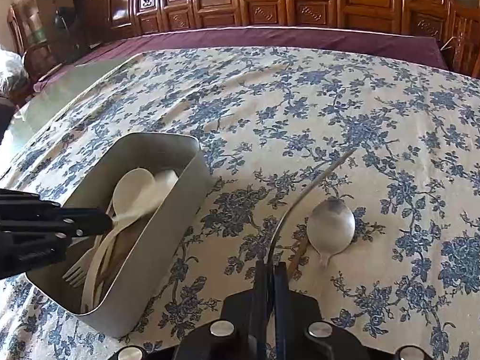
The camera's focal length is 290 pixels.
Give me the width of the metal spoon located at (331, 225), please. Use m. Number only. 0.047
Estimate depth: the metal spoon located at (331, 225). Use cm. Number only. 25.5
